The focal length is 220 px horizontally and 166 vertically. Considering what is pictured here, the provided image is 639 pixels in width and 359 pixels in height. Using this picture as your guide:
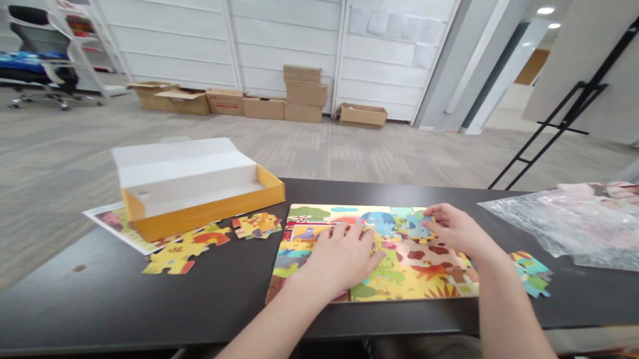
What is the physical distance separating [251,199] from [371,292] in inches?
11.36

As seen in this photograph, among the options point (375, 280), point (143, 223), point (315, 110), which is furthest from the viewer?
point (315, 110)

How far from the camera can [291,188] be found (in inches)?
55.96

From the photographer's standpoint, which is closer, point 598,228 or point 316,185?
point 598,228

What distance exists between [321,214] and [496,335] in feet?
1.058

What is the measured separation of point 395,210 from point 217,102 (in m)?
2.963

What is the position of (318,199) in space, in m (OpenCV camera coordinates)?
(-0.001, 0.177, 1.454)

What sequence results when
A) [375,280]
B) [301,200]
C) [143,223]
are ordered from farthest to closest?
1. [301,200]
2. [143,223]
3. [375,280]

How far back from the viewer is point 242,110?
2808mm

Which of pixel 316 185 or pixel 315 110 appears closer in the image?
pixel 316 185

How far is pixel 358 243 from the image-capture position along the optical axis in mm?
316

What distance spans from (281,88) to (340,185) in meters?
1.756

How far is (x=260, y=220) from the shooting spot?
16.50 inches

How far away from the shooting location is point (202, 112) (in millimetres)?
2719

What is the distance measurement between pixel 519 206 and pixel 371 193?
3.244 feet

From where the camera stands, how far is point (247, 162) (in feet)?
1.751

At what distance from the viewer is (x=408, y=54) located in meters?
2.356

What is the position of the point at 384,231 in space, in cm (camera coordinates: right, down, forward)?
(12.0, 12.7, 39.2)

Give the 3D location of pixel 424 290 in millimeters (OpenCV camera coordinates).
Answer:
(145, 205, 285)

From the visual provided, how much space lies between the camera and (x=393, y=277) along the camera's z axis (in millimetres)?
306

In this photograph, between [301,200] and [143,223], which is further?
[301,200]

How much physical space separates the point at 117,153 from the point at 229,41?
262.1 cm

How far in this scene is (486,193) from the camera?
1.087m
